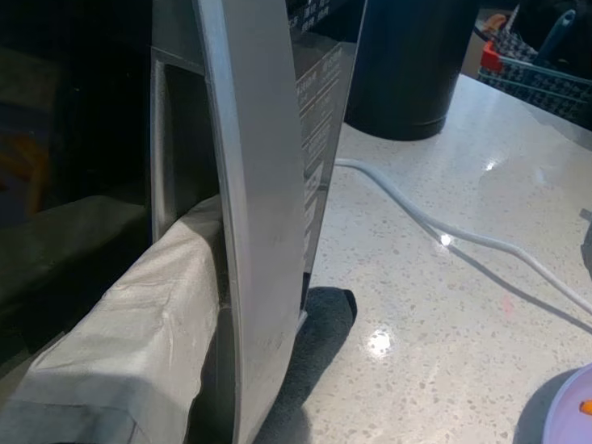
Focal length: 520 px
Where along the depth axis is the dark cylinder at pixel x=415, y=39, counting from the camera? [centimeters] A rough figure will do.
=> The dark cylinder at pixel x=415, y=39 sits about 47 cm away.
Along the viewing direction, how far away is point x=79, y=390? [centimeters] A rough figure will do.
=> Roughly 8 cm.
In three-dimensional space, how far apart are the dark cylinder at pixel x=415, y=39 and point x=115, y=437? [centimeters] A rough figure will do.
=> The distance is about 47 cm.
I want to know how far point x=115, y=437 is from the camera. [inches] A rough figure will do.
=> Approximately 3 in.
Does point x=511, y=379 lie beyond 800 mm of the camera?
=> Nope.
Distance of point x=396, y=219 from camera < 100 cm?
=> Yep.
